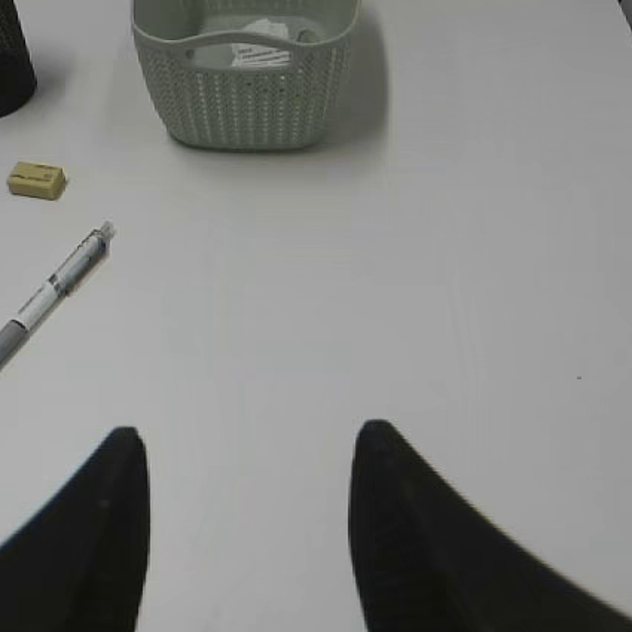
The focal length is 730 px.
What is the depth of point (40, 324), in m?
0.427
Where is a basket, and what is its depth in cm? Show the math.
Location: (271, 103)
Endpoints: (144, 75), (347, 75)
Size in pixels = 347 - 144 = 203 px
Real size ~ 13.2 cm
Distance from the camera = focal length * real size / size in pixels = 730 * 13.2 / 203 = 47.5 cm
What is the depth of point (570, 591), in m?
0.075
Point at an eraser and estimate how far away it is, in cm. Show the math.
Location: (33, 179)
Endpoints: (10, 176), (64, 185)
Size in pixels = sqrt((64 - 10)**2 + (185 - 176)**2) = 55 px
Real size ~ 3.5 cm
Distance from the camera = focal length * real size / size in pixels = 730 * 3.5 / 55 = 46.5 cm
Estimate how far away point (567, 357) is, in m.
0.407
